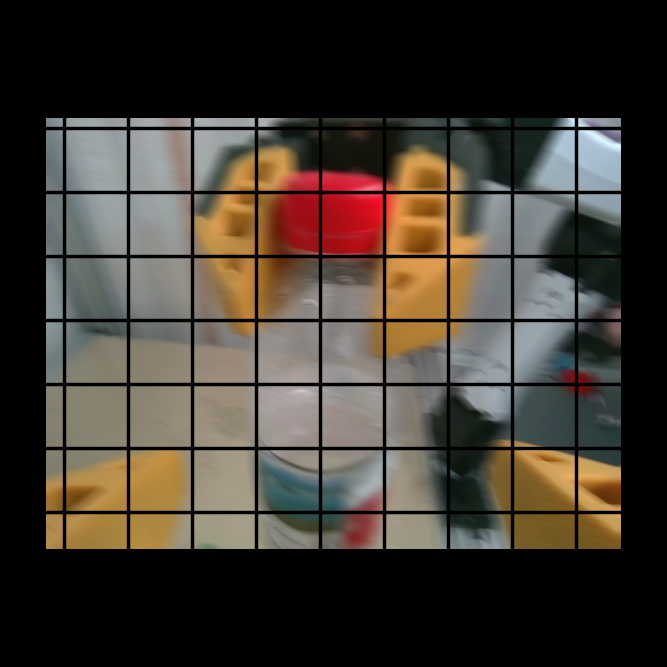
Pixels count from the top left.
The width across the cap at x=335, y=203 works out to 3.1 centimeters.
